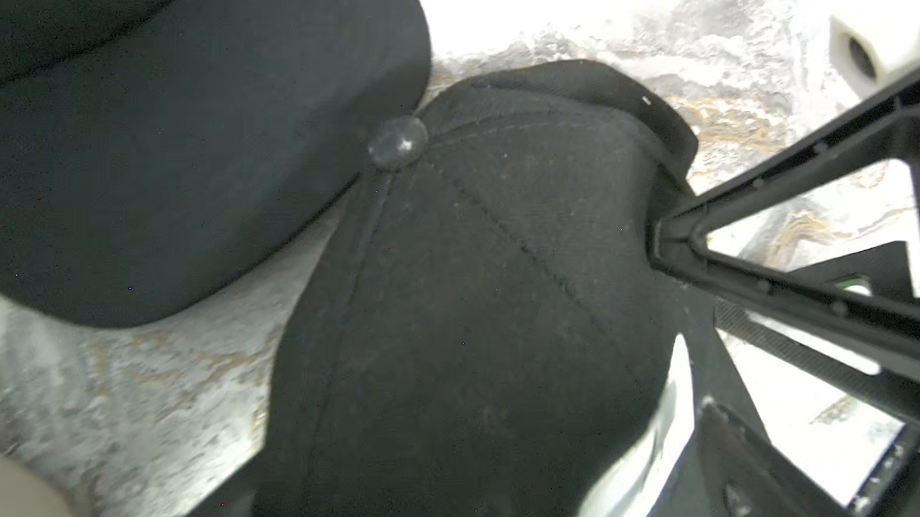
Moving straight along its axis, the tool tip reaches the level of the black brim at [150, 160] after six centimetres.
The lateral offset of the black brim at [150, 160] from the gripper fingertips is twelve centimetres to the left.
The up/down move of the end effector in its own frame that lines it up with the black brim at [150, 160] is four centimetres up.
